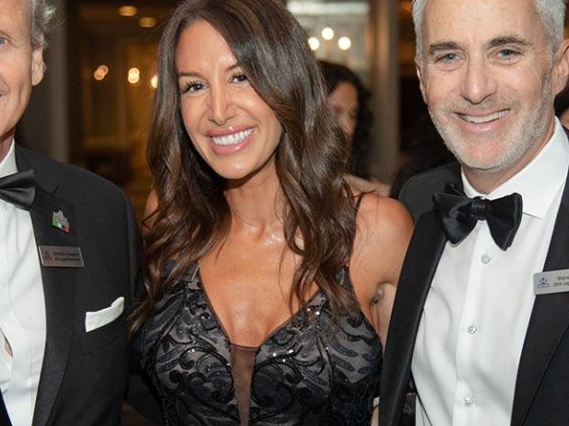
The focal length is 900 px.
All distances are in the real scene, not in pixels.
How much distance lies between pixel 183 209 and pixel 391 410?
0.81 metres

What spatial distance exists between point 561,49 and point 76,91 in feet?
29.3

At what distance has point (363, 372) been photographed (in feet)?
6.99

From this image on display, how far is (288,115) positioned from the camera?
220 cm

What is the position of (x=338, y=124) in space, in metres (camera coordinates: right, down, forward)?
(0.15, -0.24, 2.41)

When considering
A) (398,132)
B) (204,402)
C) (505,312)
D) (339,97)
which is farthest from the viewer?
(398,132)

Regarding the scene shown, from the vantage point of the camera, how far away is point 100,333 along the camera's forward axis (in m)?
1.97

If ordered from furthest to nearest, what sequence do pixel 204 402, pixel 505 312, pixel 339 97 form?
pixel 339 97 > pixel 204 402 > pixel 505 312

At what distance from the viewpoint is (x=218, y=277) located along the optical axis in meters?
2.27

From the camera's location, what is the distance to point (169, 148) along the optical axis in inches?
95.1

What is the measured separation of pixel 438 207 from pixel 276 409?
62cm

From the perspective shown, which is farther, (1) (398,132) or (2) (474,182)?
(1) (398,132)

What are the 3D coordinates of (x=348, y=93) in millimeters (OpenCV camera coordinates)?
(284, -532, 4023)

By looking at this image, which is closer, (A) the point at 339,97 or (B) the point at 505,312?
(B) the point at 505,312

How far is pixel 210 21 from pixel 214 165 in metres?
0.35

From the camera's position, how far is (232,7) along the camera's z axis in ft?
7.16

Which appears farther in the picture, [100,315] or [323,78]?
[323,78]

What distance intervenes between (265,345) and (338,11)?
804cm

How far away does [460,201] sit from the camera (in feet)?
6.11

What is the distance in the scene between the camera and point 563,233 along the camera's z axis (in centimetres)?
168

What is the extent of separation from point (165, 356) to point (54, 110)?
824 cm

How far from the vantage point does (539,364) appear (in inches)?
63.4

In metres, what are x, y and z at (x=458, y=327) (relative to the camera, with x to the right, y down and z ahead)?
(0.35, 0.23, 1.80)
